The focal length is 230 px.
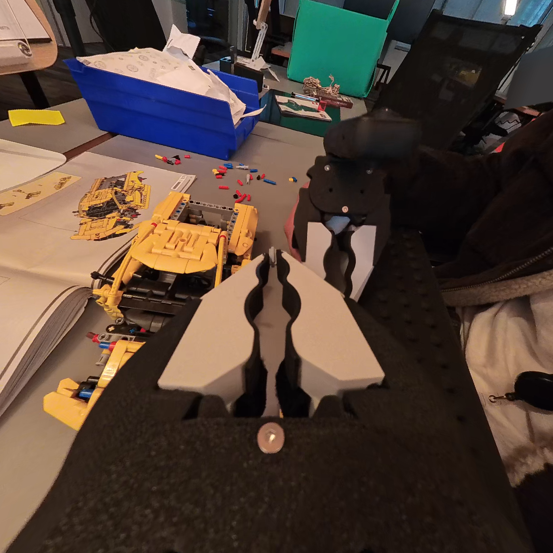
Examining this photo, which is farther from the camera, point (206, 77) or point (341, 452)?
point (206, 77)

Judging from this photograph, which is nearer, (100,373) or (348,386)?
(348,386)

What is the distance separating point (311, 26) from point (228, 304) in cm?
140.9

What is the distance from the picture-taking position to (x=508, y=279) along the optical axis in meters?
0.256

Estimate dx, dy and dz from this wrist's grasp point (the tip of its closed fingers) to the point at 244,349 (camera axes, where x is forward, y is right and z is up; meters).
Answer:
(-0.079, -0.010, -0.038)

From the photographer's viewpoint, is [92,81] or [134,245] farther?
[92,81]

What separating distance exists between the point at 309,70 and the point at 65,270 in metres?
1.326

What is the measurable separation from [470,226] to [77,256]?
505mm

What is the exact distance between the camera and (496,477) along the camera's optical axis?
16.2 cm

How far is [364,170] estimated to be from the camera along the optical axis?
222mm

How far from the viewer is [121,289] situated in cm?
19.9

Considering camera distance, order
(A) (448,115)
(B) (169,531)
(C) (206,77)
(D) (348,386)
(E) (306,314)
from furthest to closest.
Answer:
(A) (448,115) > (C) (206,77) > (E) (306,314) > (D) (348,386) > (B) (169,531)

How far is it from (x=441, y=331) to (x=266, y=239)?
0.765ft

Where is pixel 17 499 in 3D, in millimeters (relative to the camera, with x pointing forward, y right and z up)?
(138, -154, -133)

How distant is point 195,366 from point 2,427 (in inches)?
7.87

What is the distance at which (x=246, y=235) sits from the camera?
0.262 meters

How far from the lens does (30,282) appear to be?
7.88 inches

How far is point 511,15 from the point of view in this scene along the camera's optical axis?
151.95 inches

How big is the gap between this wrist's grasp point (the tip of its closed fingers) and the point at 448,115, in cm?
115.7

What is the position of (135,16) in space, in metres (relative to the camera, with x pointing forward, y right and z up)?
(1.001, -0.609, 1.121)

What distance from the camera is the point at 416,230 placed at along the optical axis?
36.3cm

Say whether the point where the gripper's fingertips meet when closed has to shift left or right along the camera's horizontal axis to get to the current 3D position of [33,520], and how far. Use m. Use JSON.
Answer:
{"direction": "left", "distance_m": 0.046}

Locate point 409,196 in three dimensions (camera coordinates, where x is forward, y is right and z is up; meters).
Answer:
(0.330, 0.189, 0.114)

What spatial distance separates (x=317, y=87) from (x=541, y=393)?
1250 millimetres

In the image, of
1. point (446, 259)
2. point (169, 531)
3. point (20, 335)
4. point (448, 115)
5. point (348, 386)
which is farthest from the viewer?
point (448, 115)

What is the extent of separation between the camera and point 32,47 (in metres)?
0.287

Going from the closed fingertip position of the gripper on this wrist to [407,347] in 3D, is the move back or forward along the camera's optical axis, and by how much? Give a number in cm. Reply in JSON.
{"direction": "forward", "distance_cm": 7.2}
